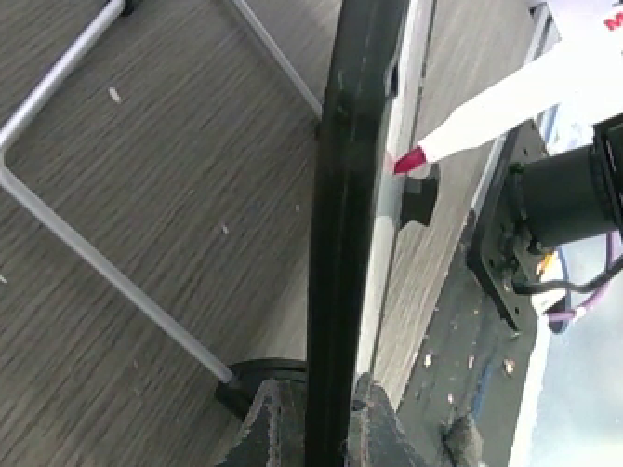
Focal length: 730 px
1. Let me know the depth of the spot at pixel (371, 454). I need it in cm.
approximately 9.8 cm
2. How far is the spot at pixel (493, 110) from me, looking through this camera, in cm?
approximately 13.6 cm
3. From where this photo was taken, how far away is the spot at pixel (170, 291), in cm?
approximately 24.9 cm
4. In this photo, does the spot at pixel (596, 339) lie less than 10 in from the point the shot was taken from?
no
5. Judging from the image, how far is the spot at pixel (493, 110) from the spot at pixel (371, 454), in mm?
approximately 70 mm
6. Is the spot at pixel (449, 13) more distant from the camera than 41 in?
no
